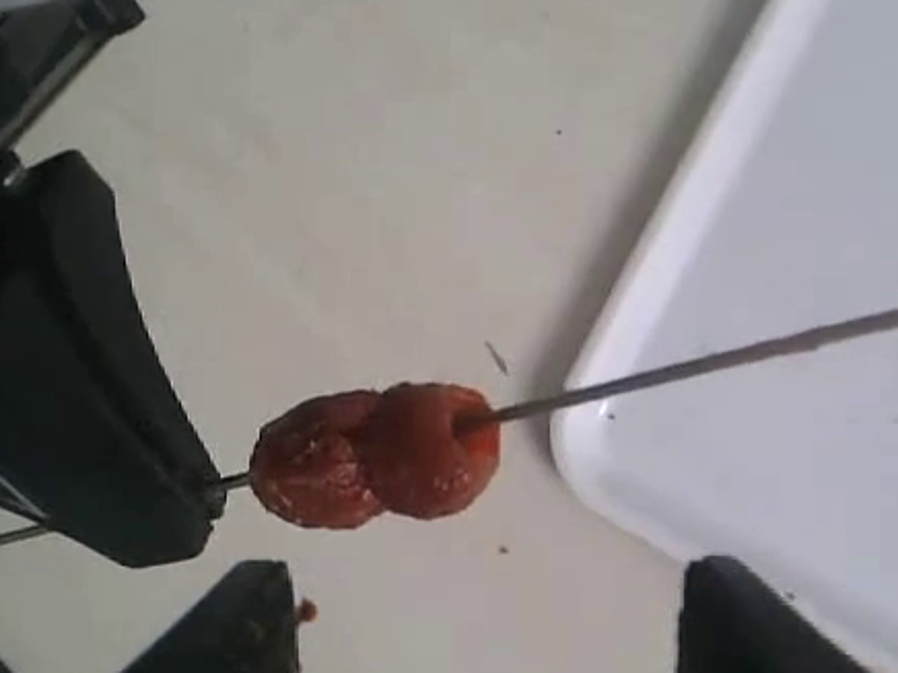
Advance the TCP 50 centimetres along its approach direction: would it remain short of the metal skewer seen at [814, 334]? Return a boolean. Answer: false
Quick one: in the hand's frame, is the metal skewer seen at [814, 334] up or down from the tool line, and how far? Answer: 4.6 centimetres down
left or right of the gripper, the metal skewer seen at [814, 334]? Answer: right
